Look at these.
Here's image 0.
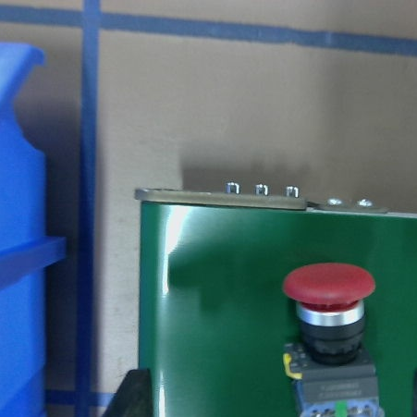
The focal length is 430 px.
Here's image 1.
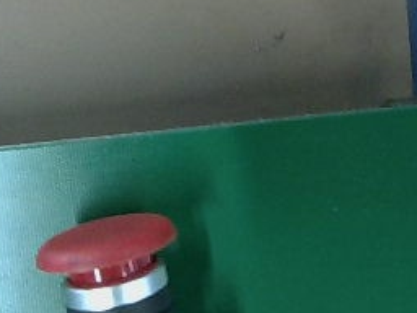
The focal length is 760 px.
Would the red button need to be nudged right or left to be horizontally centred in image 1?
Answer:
Right
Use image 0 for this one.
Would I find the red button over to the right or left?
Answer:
Right
